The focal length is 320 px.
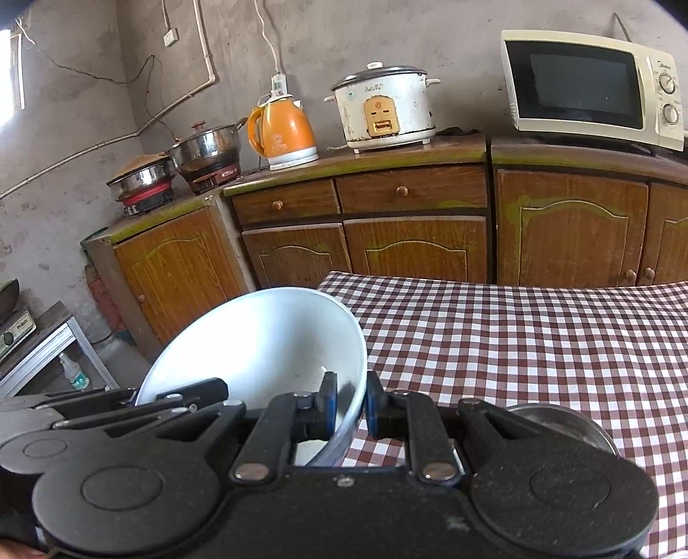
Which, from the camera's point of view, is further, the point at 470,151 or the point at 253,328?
the point at 470,151

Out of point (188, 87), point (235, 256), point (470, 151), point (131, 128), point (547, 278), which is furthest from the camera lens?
point (131, 128)

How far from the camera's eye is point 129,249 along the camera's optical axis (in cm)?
88.0

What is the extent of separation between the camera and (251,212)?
0.93 meters

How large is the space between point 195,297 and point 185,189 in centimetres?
54.1

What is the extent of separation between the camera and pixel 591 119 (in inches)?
18.10

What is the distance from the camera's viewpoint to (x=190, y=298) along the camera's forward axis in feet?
3.37

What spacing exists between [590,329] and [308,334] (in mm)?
493

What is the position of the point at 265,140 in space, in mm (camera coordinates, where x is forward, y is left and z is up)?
(901, 250, 510)

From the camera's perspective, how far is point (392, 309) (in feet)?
1.95

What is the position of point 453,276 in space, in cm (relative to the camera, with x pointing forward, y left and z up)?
(77.3, -27.1, 6.3)

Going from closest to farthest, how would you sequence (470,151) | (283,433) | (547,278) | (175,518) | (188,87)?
(175,518), (283,433), (470,151), (547,278), (188,87)

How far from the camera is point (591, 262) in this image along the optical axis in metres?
0.57

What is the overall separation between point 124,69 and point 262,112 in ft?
5.23

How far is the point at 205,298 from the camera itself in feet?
3.44

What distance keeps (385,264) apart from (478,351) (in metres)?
0.43

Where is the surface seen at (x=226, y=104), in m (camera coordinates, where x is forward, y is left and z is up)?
(1.258, 0.570, 0.953)

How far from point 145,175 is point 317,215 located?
30.93 inches

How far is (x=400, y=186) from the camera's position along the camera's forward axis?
2.316ft

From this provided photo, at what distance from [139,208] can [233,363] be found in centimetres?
125.1

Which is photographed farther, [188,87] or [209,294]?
[188,87]

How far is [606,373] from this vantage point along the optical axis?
1.123 ft

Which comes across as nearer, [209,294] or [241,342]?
[241,342]
